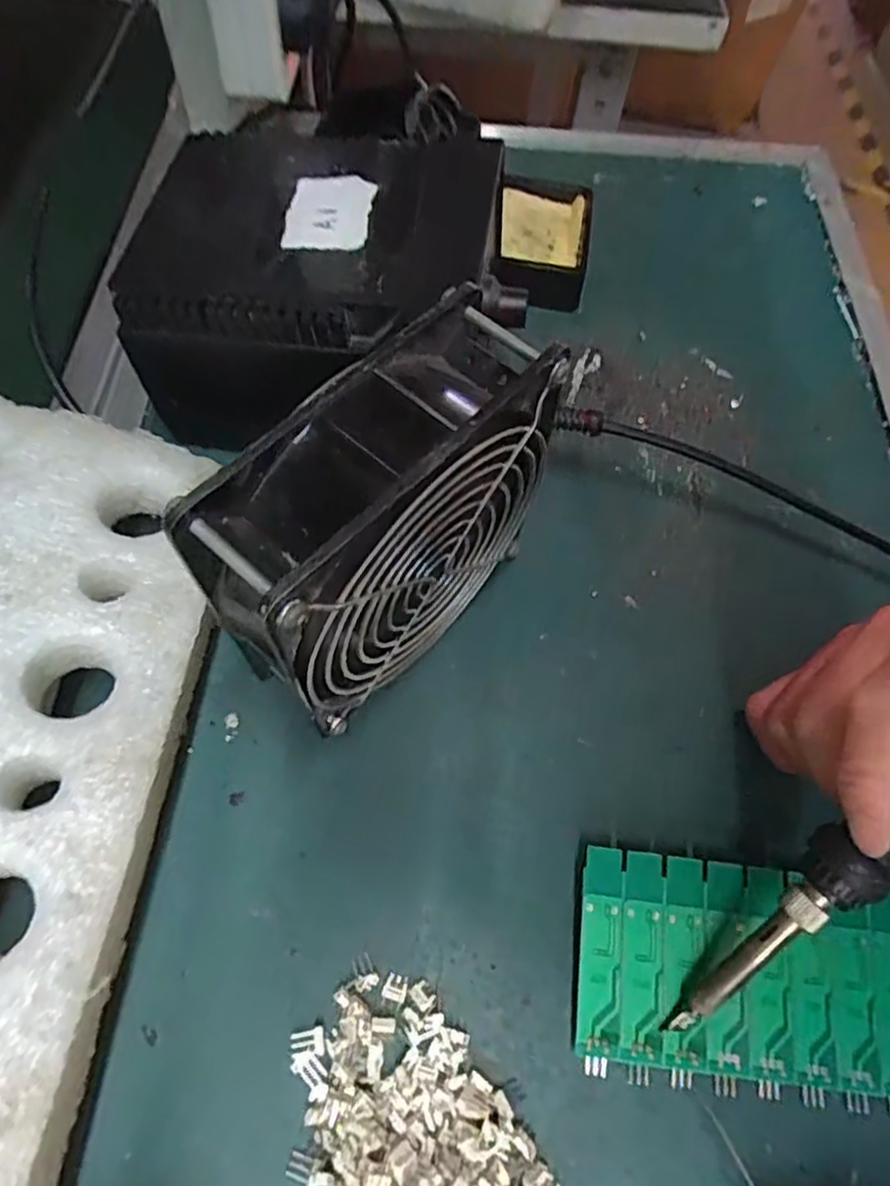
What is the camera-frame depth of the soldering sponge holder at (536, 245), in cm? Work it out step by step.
Edges: (542, 181), (542, 309)
True span parallel to the image plane ≈ 7.0 cm
Span in pixels = 309 - 181 = 128 px
Focal length ≈ 670 px
Depth = focal length × true span / span in pixels = 670 × 7.0 / 128 = 36.6 cm
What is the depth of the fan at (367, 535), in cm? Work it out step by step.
Edges: (242, 646), (568, 348)
True span parallel to the image plane ≈ 15.0 cm
Span in pixels = √((568 - 242)² + (646 - 348)²) = 442 px
Depth = focal length × true span / span in pixels = 670 × 15.0 / 442 = 22.7 cm
